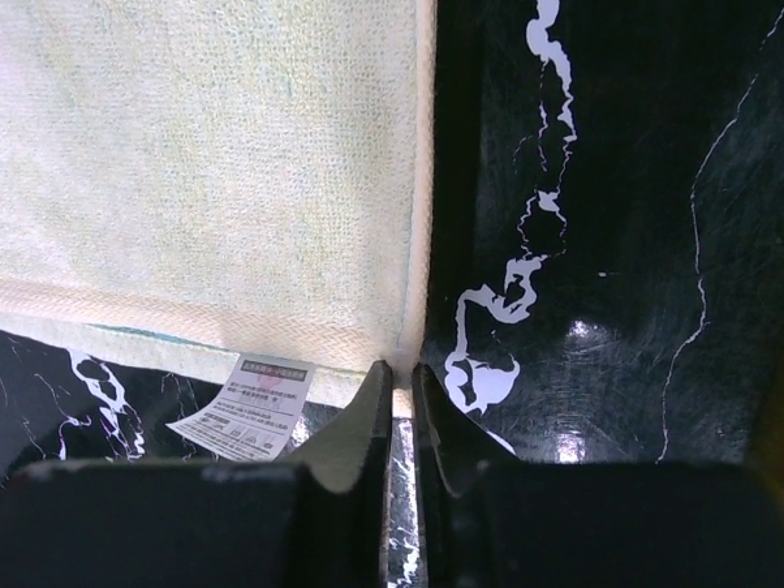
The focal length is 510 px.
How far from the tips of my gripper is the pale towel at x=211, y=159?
around 8.4 centimetres

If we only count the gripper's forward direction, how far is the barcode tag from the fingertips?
around 0.8 centimetres

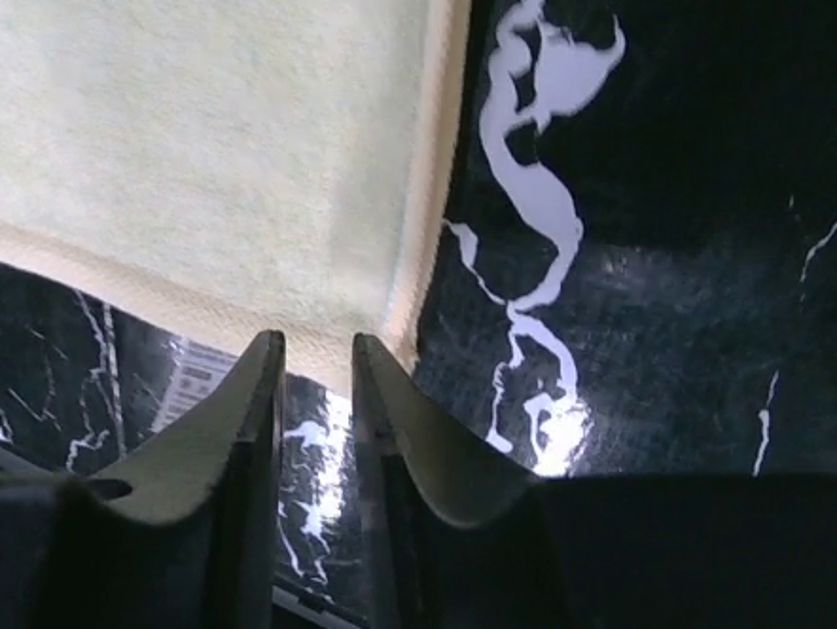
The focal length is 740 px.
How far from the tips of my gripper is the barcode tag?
around 9.0 centimetres

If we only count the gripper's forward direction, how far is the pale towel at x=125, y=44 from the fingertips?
around 7.5 centimetres

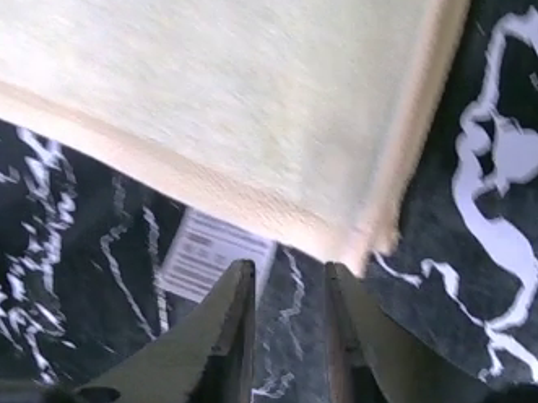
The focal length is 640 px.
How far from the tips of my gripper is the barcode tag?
around 7.7 centimetres

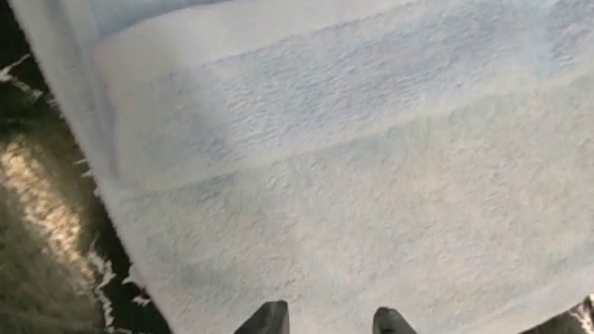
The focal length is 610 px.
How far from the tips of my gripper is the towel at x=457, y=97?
around 9.7 centimetres

